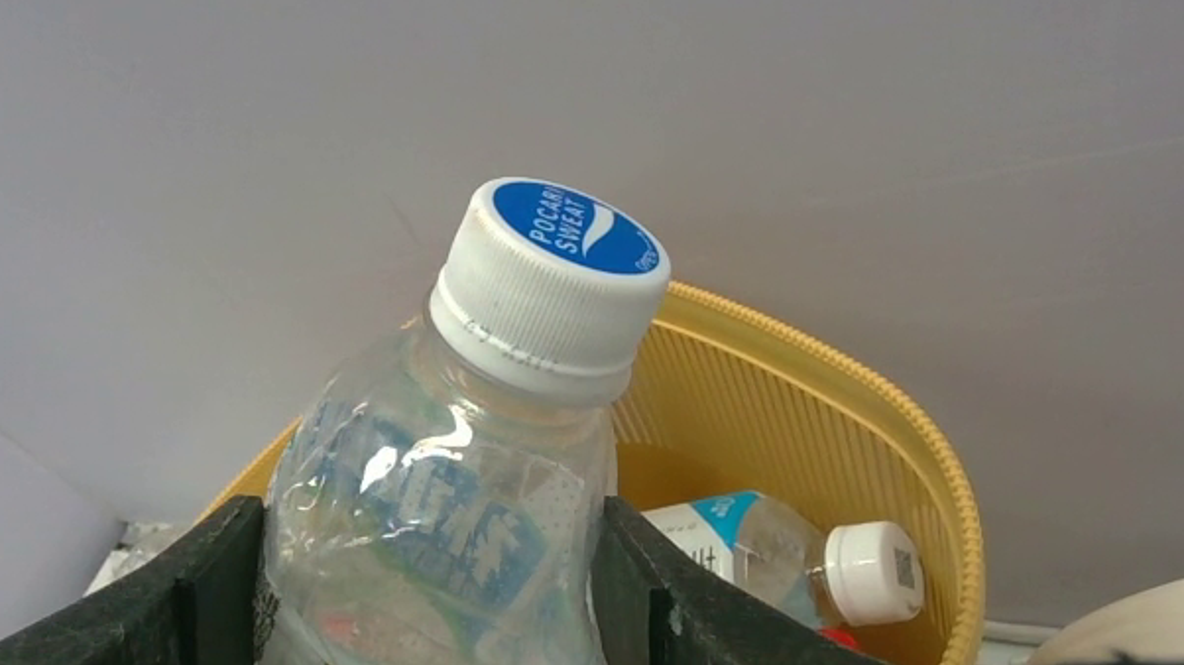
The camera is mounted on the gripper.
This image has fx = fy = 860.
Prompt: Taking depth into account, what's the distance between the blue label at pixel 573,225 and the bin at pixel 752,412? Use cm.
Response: Looks like 18.4cm.

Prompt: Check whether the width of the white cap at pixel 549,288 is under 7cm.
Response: Yes

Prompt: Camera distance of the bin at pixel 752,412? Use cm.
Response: The camera is 29.2cm from the bin at pixel 752,412.

